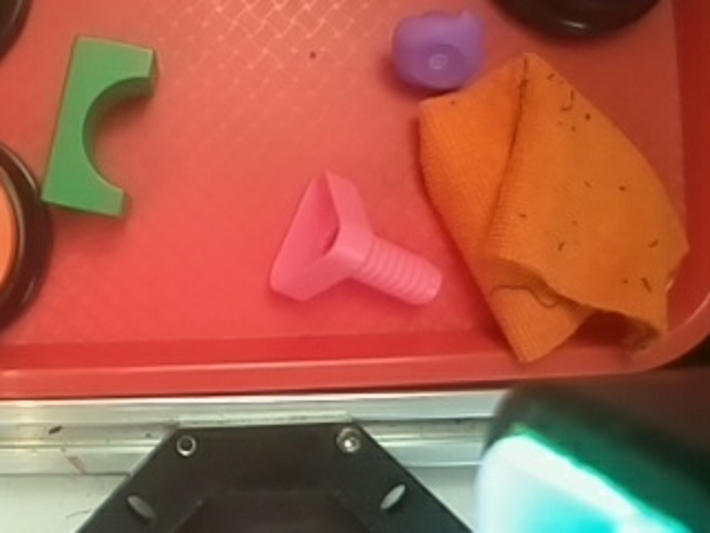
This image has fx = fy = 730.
How much is the distance from point [284, 224] to the pink triangular peg near [346, 248] in centimeters? Leave out the unit. -> 4.6
Need depth of the red tray near [204, 330] from the camera. Report lengths in centimeters. Leave out the unit. -> 27.9
How far is the pink triangular peg near [346, 248] from me, looking through this camera in centimeters? Leave out the unit. -> 24.7
Quick one: depth of point [202, 69] in centimeters? Leave out the unit. -> 27.8
Can you estimate how far the orange cloth near [554, 202] is from the red tray near [204, 330] in centimeters? Leave out the unit. -> 13.6
